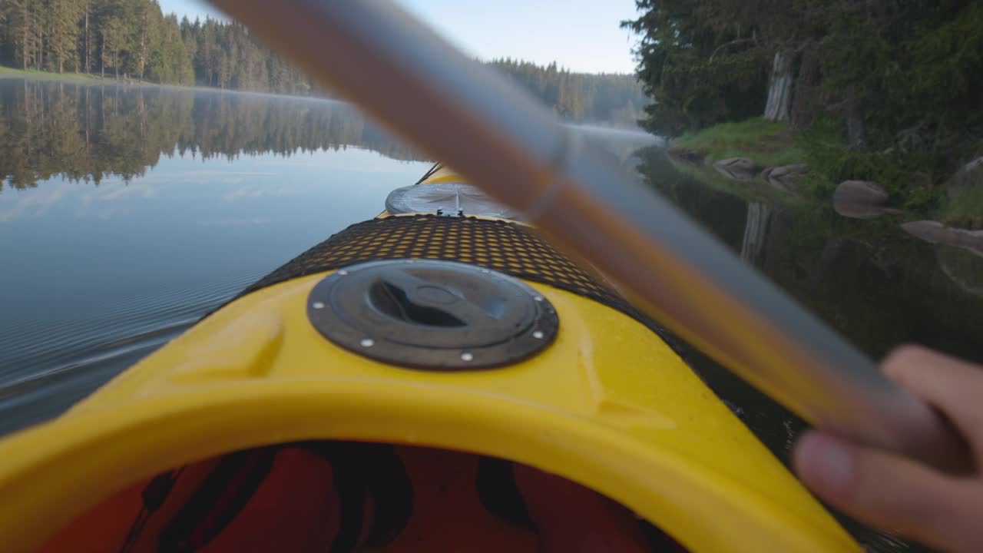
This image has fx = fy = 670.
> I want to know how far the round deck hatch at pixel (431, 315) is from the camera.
53.9 centimetres.
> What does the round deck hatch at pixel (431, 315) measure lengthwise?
20.0 centimetres.
